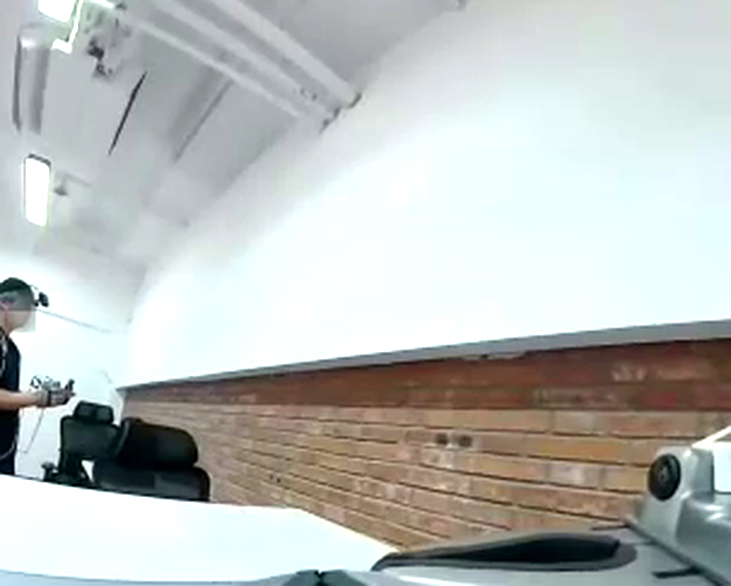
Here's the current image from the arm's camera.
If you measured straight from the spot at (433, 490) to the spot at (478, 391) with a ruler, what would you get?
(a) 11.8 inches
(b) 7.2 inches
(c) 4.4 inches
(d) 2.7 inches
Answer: (a) 11.8 inches
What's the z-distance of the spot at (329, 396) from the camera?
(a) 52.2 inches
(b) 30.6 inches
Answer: (a) 52.2 inches
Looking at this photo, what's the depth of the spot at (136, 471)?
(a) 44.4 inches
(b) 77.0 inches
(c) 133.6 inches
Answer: (a) 44.4 inches
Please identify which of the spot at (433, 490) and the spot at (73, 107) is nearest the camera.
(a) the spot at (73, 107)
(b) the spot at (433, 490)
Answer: (b) the spot at (433, 490)
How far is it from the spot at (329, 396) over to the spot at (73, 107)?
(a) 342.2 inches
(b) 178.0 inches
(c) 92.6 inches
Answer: (c) 92.6 inches
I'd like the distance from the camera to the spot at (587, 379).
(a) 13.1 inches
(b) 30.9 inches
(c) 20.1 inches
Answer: (b) 30.9 inches
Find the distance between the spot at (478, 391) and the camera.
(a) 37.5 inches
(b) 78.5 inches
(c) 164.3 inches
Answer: (a) 37.5 inches
